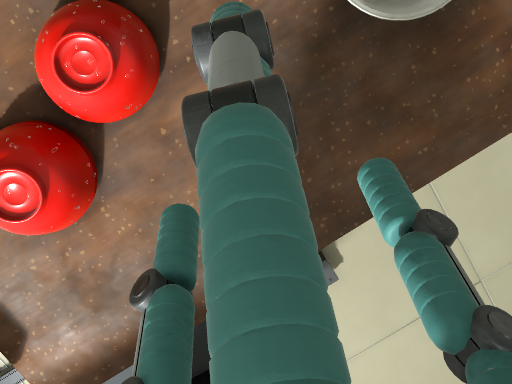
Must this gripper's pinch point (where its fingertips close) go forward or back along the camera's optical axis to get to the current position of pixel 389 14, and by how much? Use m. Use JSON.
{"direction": "forward", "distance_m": 0.211}

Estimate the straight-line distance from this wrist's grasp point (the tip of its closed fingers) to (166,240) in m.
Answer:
0.047

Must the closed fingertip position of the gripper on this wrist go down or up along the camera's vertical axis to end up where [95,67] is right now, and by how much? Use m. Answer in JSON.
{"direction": "up", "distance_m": 0.087}

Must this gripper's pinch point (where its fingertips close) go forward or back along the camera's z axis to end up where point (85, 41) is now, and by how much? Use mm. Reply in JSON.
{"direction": "forward", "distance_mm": 202}

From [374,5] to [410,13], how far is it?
0.132 ft

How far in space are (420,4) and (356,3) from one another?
0.057 meters

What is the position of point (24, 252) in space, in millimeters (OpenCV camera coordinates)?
(-230, 60, 484)

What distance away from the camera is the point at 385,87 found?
478mm

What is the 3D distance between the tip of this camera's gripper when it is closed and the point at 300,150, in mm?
314

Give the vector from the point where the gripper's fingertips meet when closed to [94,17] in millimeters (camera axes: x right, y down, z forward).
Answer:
(-131, -126, 207)

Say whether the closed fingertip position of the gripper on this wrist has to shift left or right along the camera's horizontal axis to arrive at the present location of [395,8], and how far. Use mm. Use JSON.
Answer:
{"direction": "right", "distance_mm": 111}

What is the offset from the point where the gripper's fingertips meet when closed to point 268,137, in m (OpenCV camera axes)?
(-0.002, 0.002, -0.104)

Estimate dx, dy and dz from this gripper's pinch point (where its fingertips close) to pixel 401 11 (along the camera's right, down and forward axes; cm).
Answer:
(11.2, -13.4, 21.5)

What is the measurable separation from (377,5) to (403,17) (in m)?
0.044

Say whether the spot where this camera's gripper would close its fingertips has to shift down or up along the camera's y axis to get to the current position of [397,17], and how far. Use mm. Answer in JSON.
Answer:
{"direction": "up", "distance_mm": 128}

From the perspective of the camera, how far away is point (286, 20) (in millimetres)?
452

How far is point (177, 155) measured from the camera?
474mm

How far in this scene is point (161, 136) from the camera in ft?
1.535

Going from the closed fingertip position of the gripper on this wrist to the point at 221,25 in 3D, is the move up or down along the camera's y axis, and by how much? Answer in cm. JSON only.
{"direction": "up", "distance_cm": 2.9}

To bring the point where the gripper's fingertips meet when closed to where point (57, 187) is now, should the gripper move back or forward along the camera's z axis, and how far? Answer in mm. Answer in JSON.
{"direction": "forward", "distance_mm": 235}
